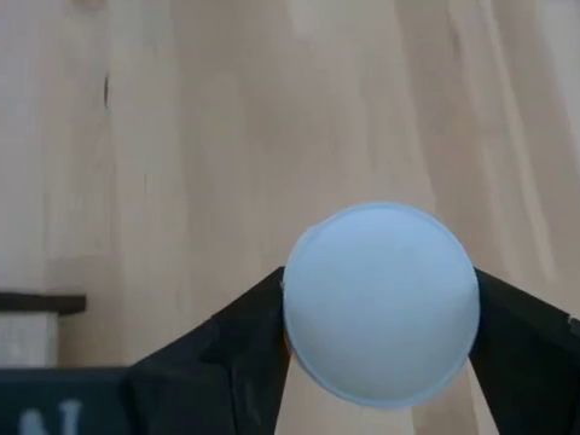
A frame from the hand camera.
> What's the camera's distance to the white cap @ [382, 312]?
~8.8 centimeters
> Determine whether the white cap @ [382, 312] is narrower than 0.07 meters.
Yep
